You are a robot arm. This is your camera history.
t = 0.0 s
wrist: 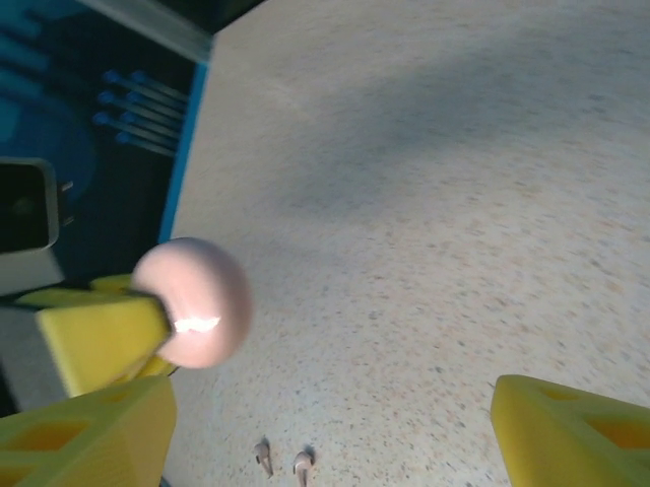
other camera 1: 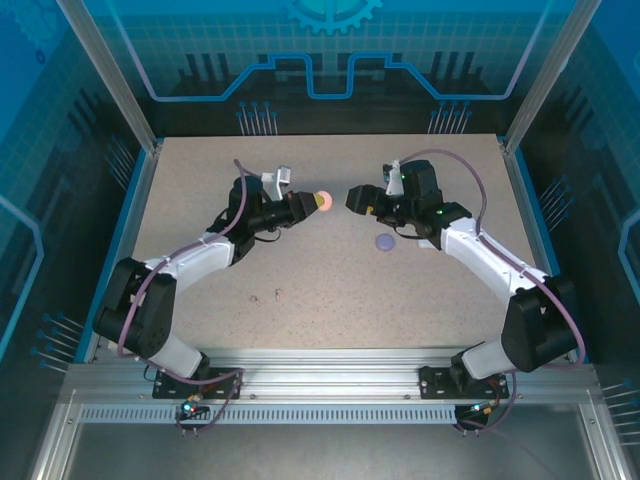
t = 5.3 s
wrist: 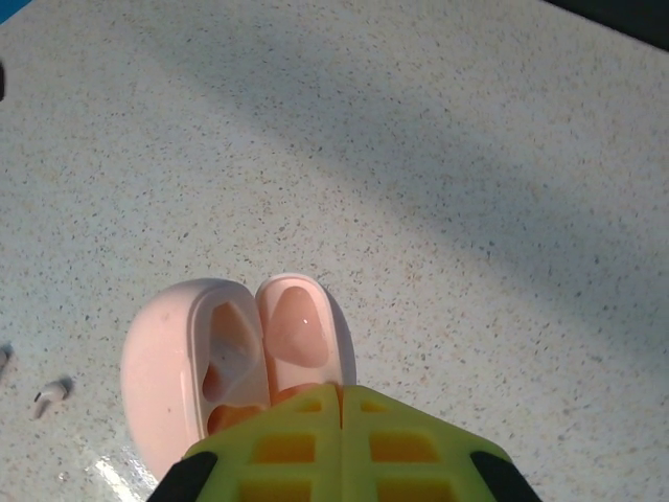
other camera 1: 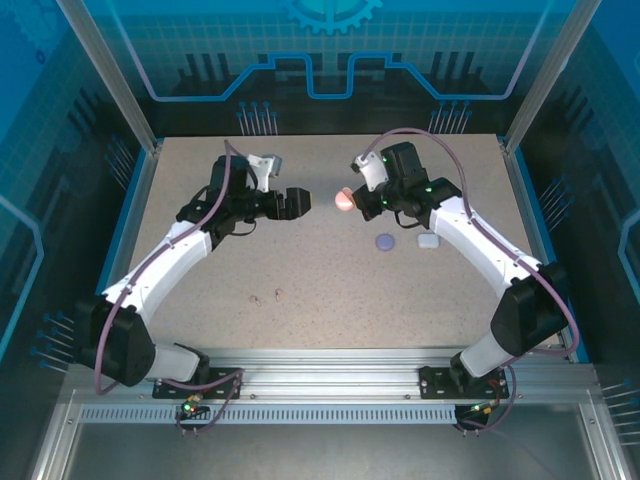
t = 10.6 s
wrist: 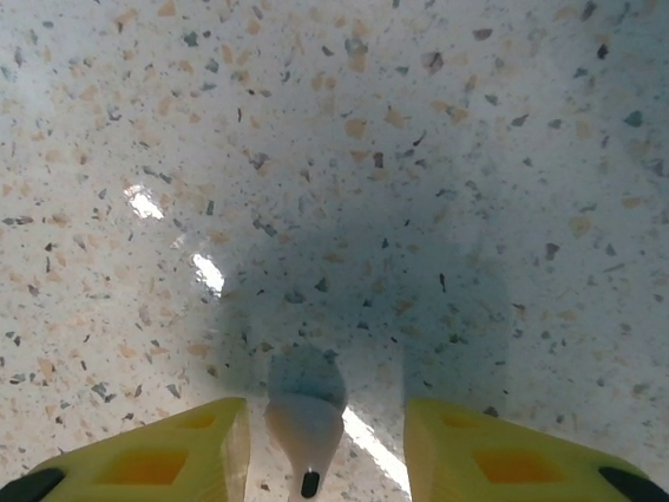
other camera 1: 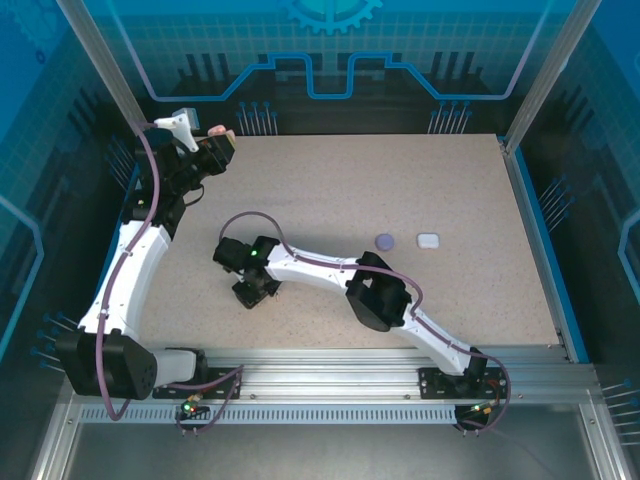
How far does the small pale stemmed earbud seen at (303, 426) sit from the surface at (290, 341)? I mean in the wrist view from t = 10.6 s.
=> about 0.017 m
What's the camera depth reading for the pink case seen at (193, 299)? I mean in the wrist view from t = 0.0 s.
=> about 0.135 m
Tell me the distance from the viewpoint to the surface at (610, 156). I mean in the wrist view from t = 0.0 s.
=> about 0.236 m
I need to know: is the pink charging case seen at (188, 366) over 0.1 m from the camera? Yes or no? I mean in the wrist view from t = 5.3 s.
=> no
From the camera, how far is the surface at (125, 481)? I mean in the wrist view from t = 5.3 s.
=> about 0.290 m
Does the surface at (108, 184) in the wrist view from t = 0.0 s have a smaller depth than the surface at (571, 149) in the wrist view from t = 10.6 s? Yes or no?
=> no
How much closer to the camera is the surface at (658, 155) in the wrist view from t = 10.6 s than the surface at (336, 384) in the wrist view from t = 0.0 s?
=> 0.271 m
